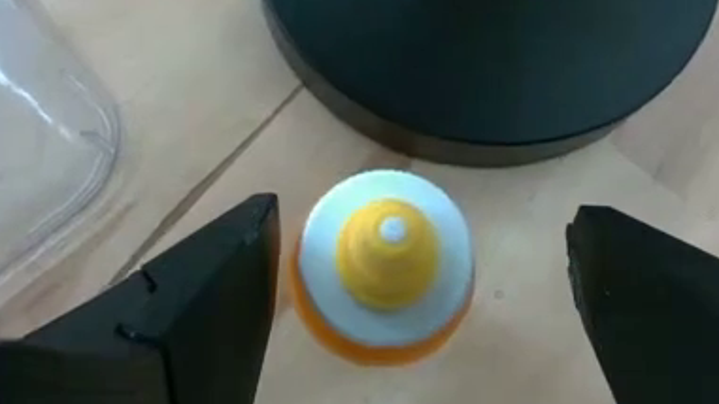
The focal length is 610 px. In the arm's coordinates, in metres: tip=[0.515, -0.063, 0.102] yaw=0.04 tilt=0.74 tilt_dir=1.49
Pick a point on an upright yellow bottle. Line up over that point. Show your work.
Upright yellow bottle: pixel (384, 265)
Spot straight below the gripper: (431, 223)
Error right in the picture ~ -0.010 m
Error up in the picture ~ -0.011 m
Picture right, in the arm's axes = (cos(yaw), sin(yaw)) = (cos(0.04), sin(0.04)) = (0.999, 0.040)
Picture up, in the arm's axes = (-sin(yaw), cos(yaw)) = (-0.040, 0.999)
Move = error right * picture right + error up * picture up = -0.010 * (0.999, 0.040) + (-0.011) * (-0.040, 0.999) = (-0.010, -0.011) m
Goal = tip + move = (0.515, -0.063) + (-0.010, -0.011) = (0.505, -0.074) m
Length of the move = sqrt((-0.010)**2 + (-0.011)**2) = 0.015 m
Lined up to begin with (within 0.02 m)? 0.015 < 0.02, so yes
